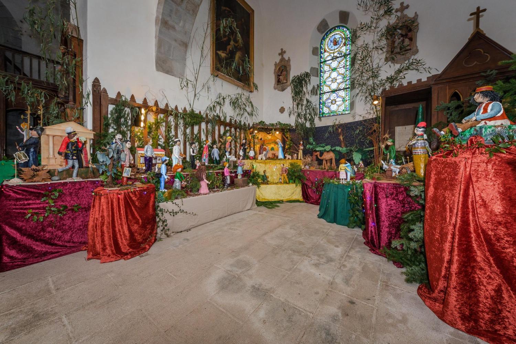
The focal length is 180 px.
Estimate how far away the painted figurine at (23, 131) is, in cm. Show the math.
Edge pixels: (16, 125), (25, 140)
Actual size: about 28.2 cm
Size in pixels = sqrt((25 - 16)^2 + (140 - 125)^2) = 17 px
Distance from the camera = focal length * actual size / size in pixels = 180 * 28.2 / 17 = 298.6 cm
